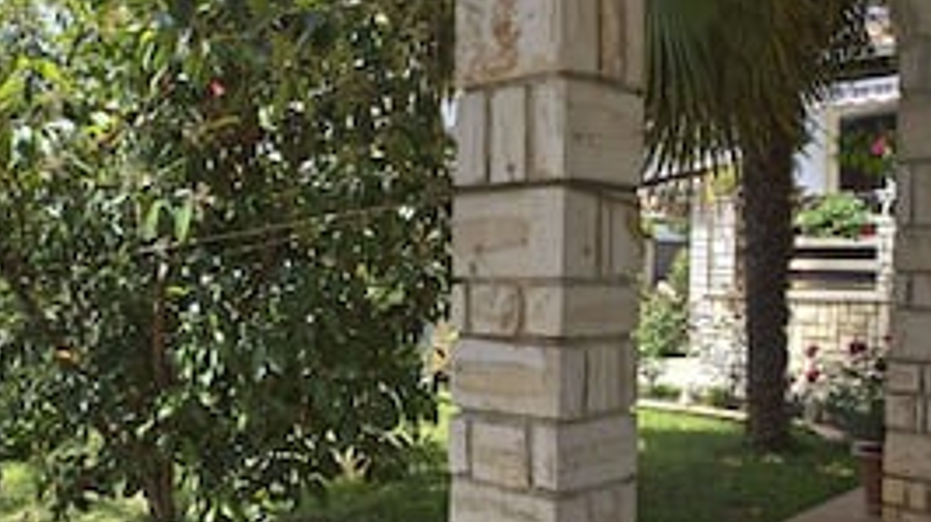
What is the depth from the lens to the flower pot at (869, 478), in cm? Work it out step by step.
Opposite edges: (868, 440), (868, 515)
True span across the line of sight ≈ 36.3 cm
Span in the image = 515 - 440 = 75 px
Focal length ≈ 970 px
Distance from the camera = focal length * true span / span in the image = 970 * 36.3 / 75 = 469.5 cm
